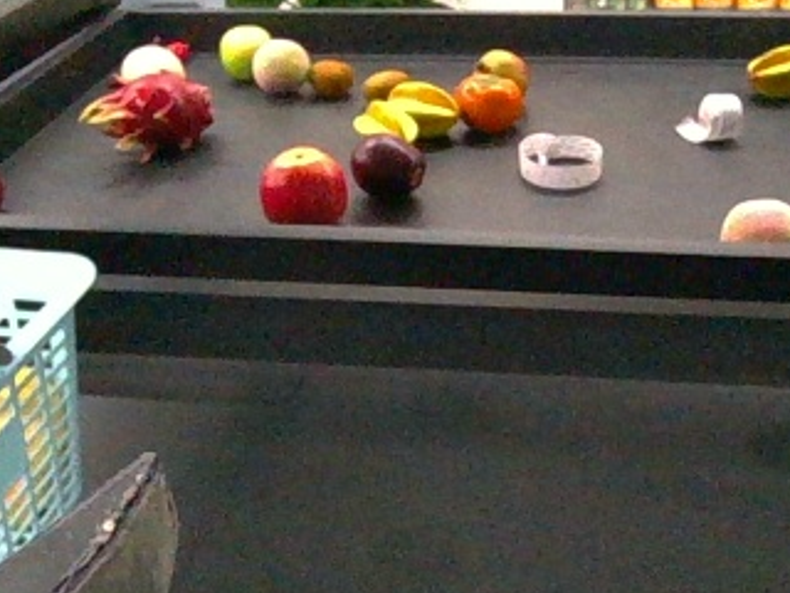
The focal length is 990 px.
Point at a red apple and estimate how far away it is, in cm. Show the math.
Position in the image: (304, 186)
Edge pixels: (260, 185), (346, 185)
Span in the image = 346 - 260 = 86 px
Actual span ≈ 9.0 cm
Depth = focal length × actual span / span in the image = 990 × 9.0 / 86 = 103.6 cm
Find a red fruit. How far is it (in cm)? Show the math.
Position in the image: (156, 112)
Edge pixels: (101, 130), (211, 101)
Span in the image = √((211 - 101)² + (130 - 101)²) = 114 px
Actual span ≈ 13.7 cm
Depth = focal length × actual span / span in the image = 990 × 13.7 / 114 = 119.0 cm
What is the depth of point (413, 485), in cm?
72.0
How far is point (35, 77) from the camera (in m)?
1.283
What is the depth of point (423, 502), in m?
0.705
